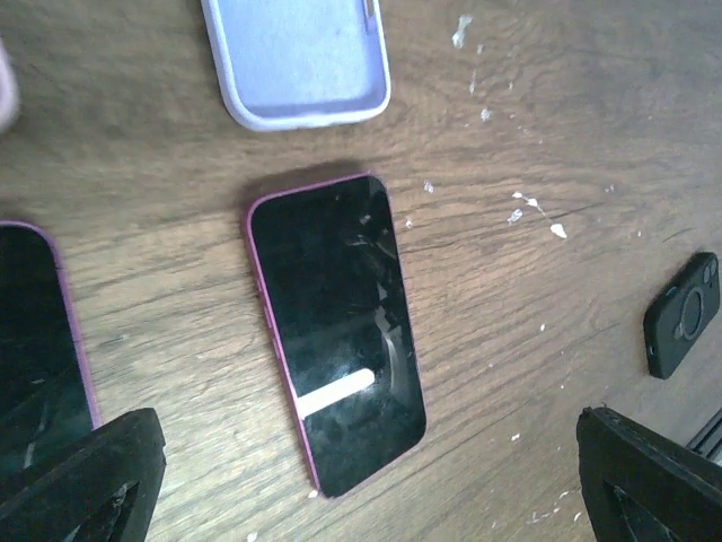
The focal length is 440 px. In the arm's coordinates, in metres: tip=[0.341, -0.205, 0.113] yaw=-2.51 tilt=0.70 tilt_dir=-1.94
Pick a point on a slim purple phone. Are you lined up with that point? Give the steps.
Slim purple phone: at (324, 253)
Going straight down, the gripper lands at: (219, 345)
Error right in the picture ≈ 0.045 m
Error up in the picture ≈ 0.036 m
Picture right, in the arm's axes = (cos(yaw), sin(yaw)) = (cos(-2.51), sin(-2.51)) = (-0.807, -0.590)
Picture up, in the arm's axes = (-sin(yaw), cos(yaw)) = (0.590, -0.807)
Move = error right × picture right + error up × picture up = 0.045 × (-0.807, -0.590) + 0.036 × (0.590, -0.807) = (-0.015, -0.056) m
Goal = tip + move = (0.341, -0.205) + (-0.015, -0.056) = (0.326, -0.261) m
Length of the move = √((-0.015)² + (-0.056)²) = 0.058 m
Lined up (within 0.02 m)? 0.058 ≥ 0.02, so no
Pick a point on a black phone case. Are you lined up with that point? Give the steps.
Black phone case: at (670, 339)
Going straight down, the gripper lands at: (219, 345)
Error right in the picture ≈ 0.424 m
Error up in the picture ≈ -0.056 m
Picture right, in the arm's axes = (cos(yaw), sin(yaw)) = (cos(-2.51), sin(-2.51)) = (-0.807, -0.590)
Picture up, in the arm's axes = (-sin(yaw), cos(yaw)) = (0.590, -0.807)
Move = error right × picture right + error up × picture up = 0.424 × (-0.807, -0.590) + (-0.056) × (0.590, -0.807) = (-0.375, -0.205) m
Goal = tip + move = (0.341, -0.205) + (-0.375, -0.205) = (-0.034, -0.410) m
Length of the move = √((-0.375)² + (-0.205)²) = 0.427 m
Lined up (within 0.02 m)? 0.427 ≥ 0.02, so no
